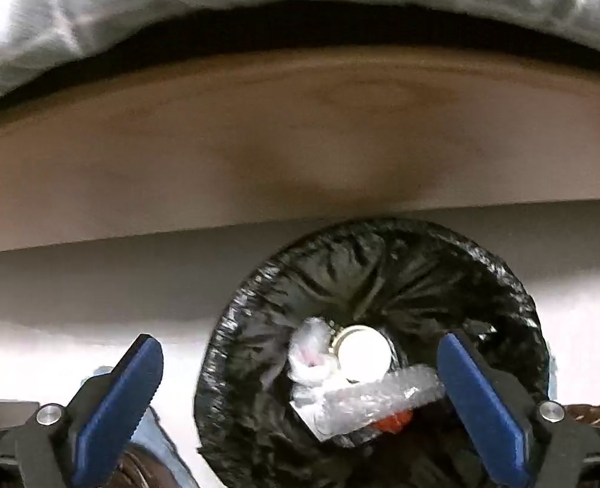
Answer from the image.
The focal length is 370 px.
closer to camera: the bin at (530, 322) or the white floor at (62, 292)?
the bin
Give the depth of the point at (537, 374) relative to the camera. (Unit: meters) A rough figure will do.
0.25 m
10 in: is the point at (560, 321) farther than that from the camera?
yes
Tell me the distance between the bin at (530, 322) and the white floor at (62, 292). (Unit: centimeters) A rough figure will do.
67 cm
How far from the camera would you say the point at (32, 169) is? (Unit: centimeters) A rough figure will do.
19 cm
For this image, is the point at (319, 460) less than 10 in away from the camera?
no
